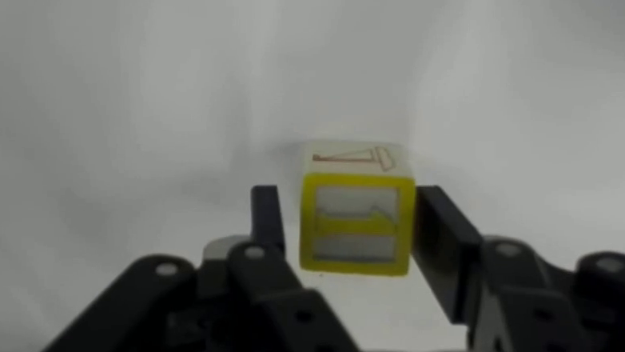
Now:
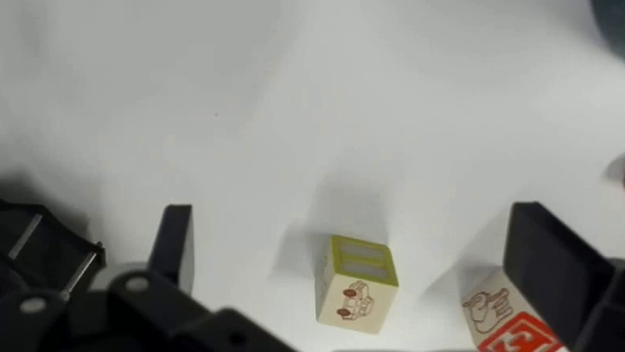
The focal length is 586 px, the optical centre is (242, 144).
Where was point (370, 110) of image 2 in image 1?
[527, 238]
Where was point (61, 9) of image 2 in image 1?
[114, 178]
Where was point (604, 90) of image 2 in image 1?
out of view
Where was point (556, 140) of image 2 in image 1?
out of view
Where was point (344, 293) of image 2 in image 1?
out of view
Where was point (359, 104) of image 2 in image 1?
[510, 233]
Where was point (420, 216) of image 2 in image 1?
out of view
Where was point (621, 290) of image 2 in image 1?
on the gripper
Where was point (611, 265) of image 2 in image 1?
on the gripper
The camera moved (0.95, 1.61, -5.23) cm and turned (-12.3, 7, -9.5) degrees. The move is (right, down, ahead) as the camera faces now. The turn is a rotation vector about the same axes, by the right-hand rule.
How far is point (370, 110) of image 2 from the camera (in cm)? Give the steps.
In image 1: (527, 238)
Lens distortion: small
Corrected for the turn = (527, 238) rotated by (12.3, -7, 9.5) degrees = (431, 147)
Shift in x = 431 - 370 = 61 px
Pixels from centre = 431 - 242 = 189 px
Depth = (focal length * move right - pixels from centre * move ahead) / shift = (586 * 0.95 - 189 * (-5.23)) / 61 = (556.7 - (-988.47)) / 61 = 1545.17 / 61 = 25.3 cm
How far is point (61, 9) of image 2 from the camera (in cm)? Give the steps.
In image 1: (114, 178)
Lens distortion: small
Corrected for the turn = (114, 178) rotated by (12.3, -7, 9.5) degrees = (41, 22)
Shift in x = 41 - 61 = -20 px
Pixels from centre = 41 - 242 = -201 px
Depth = (focal length * move right - pixels from centre * move ahead) / shift = (586 * 0.95 - (-201) * (-5.23)) / (-20) = (556.7 - 1051.23) / (-20) = -494.53 / (-20) = 24.7 cm
